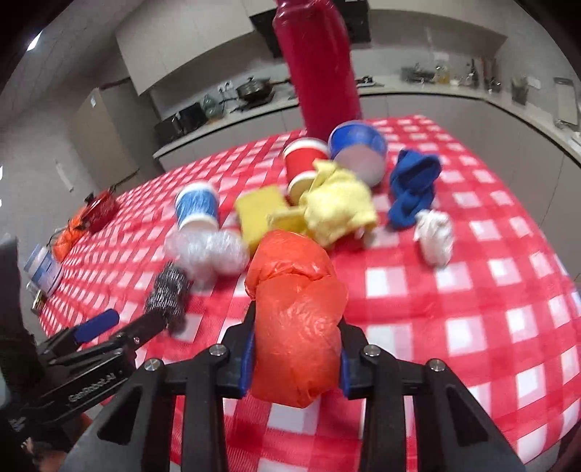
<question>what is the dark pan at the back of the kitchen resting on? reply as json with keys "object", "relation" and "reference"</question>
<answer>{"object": "dark pan", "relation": "on", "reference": "kitchen counter"}</answer>
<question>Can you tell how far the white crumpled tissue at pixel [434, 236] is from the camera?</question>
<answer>15.7 centimetres.</answer>
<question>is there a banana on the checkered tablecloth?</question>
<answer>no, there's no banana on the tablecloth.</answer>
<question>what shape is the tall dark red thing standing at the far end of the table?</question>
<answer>it's a tall, rounded cylinder.</answer>
